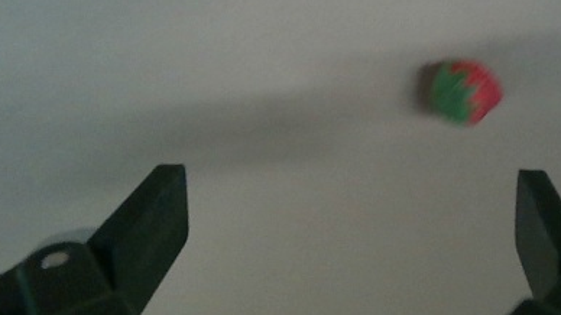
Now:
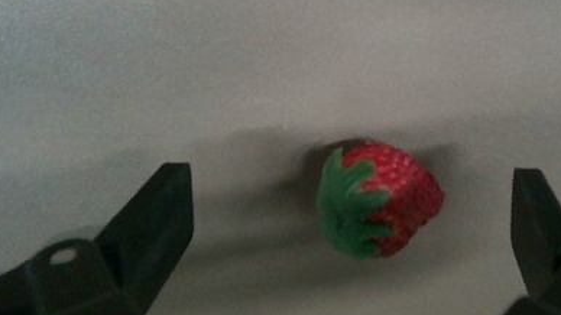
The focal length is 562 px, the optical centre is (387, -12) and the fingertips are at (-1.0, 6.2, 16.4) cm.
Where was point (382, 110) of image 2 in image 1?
[443, 32]
